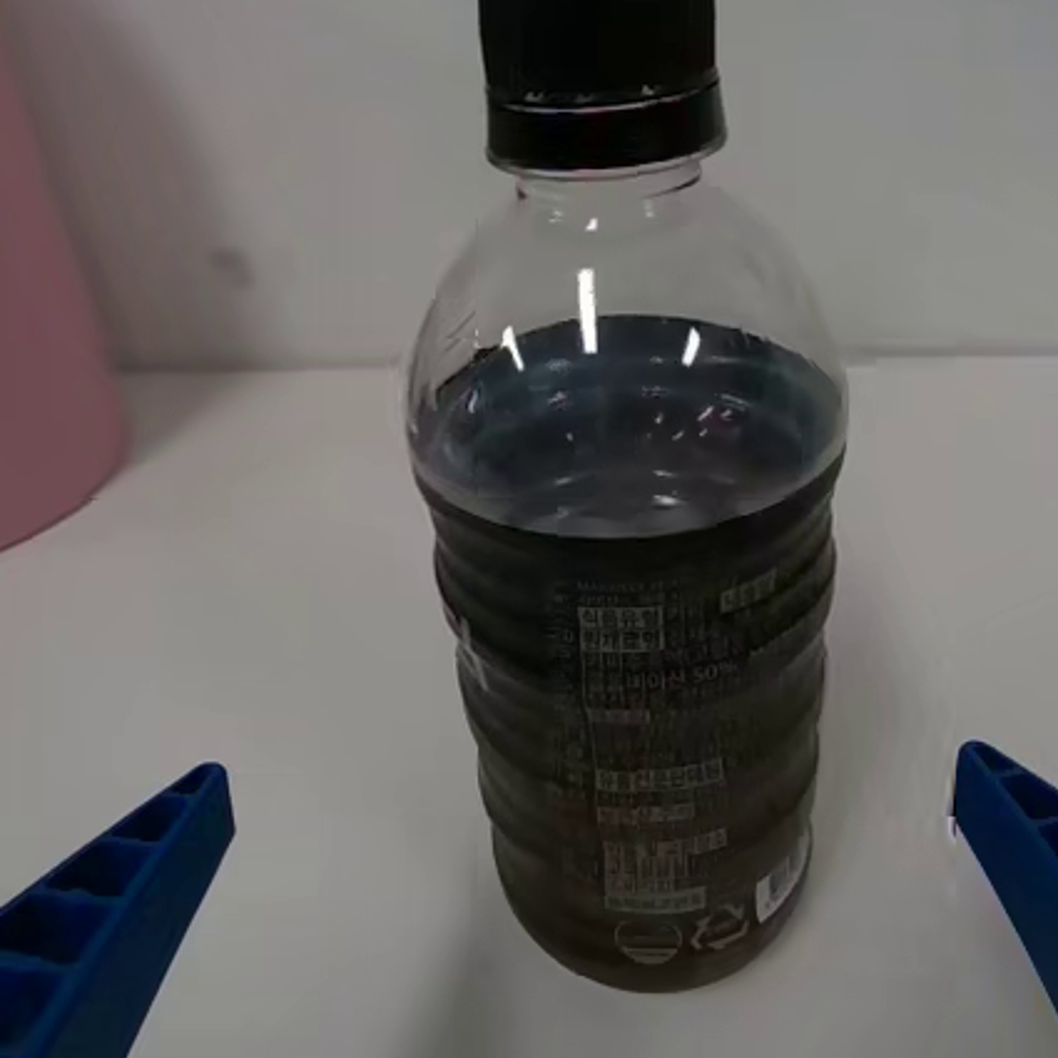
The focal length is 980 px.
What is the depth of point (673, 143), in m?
0.121
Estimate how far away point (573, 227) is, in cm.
12.8
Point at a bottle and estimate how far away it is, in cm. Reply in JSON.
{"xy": [628, 444], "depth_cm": 13.0}
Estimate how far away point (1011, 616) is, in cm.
28.2
